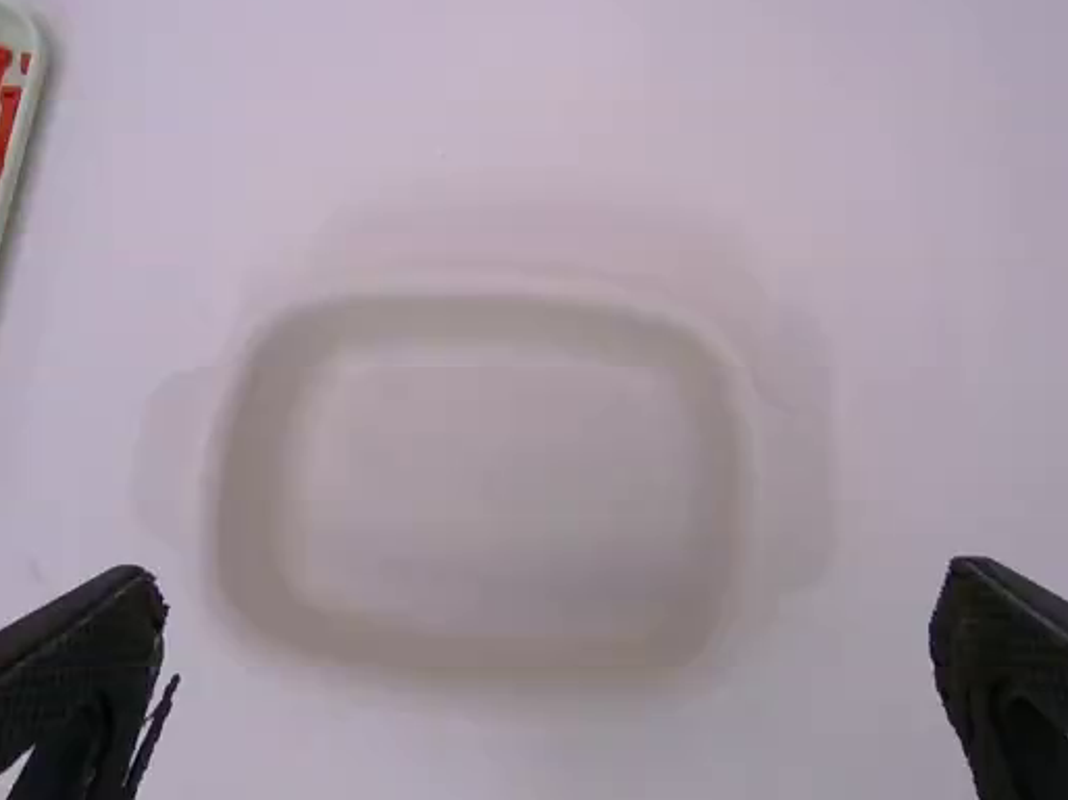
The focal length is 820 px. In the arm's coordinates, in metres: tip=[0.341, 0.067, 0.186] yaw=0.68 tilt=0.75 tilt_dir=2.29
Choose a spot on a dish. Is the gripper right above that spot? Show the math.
Dish: at (488, 478)
Where the gripper would land: (573, 577)
Offset right in the image: about -0.032 m
Offset up in the image: about 0.036 m
Image right, in the arm's axes = (cos(yaw), sin(yaw)) = (cos(0.68), sin(0.68)) = (0.778, 0.629)
Image up, in the arm's axes = (-sin(yaw), cos(yaw)) = (-0.629, 0.778)
Move = offset right * image right + offset up * image up = -0.032 * (0.778, 0.629) + 0.036 * (-0.629, 0.778) = (-0.048, 0.008) m
Target = tip + move = (0.341, 0.067) + (-0.048, 0.008) = (0.293, 0.075) m
Distance to move = sqrt((-0.048)^2 + 0.008^2) = 0.049 m
Lined up (within 0.02 m)? 0.049 >= 0.02, so no
